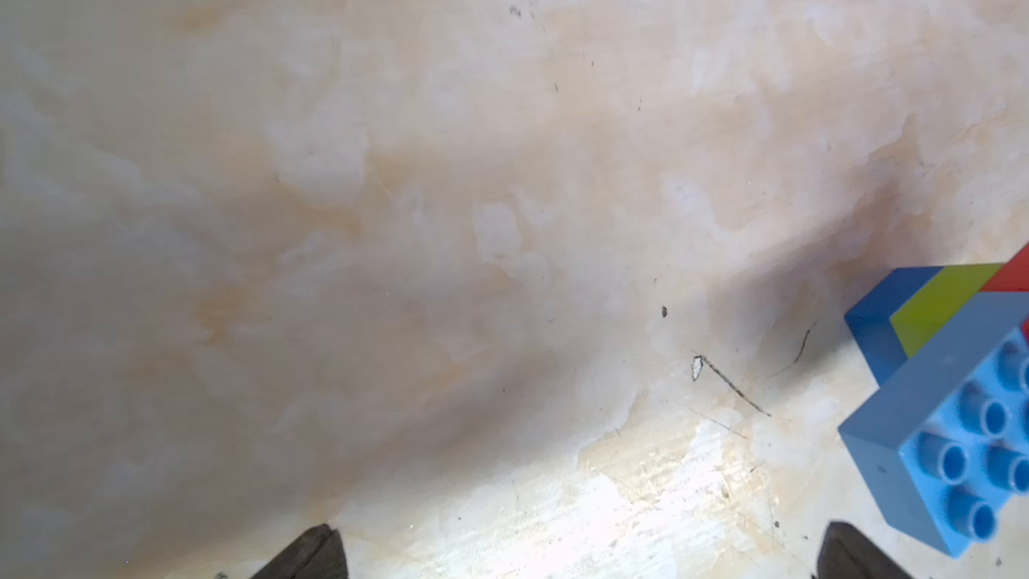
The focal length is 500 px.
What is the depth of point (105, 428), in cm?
12.2
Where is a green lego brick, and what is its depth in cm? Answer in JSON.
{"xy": [950, 289], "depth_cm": 15.9}
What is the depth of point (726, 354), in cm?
17.0
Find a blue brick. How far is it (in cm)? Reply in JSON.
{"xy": [955, 431], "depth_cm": 12.1}
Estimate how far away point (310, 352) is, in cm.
13.5
